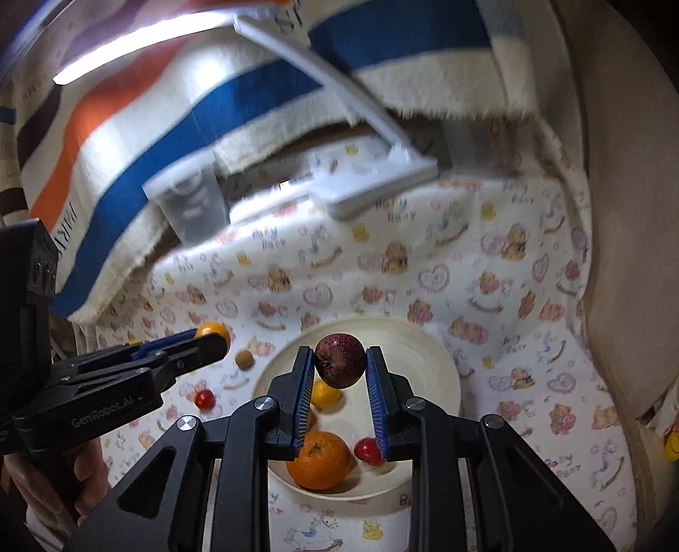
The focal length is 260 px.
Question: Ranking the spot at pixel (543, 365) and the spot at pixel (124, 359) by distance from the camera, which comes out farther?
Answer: spot at pixel (543, 365)

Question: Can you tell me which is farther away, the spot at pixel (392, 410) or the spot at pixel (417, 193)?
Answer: spot at pixel (417, 193)

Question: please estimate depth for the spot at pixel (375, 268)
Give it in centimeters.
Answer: 27.5

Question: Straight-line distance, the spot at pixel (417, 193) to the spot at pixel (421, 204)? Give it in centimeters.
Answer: 1.1

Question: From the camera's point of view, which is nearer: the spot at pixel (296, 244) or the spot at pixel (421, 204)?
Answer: spot at pixel (421, 204)

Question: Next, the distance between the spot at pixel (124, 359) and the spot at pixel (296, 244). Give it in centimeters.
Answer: 19.5

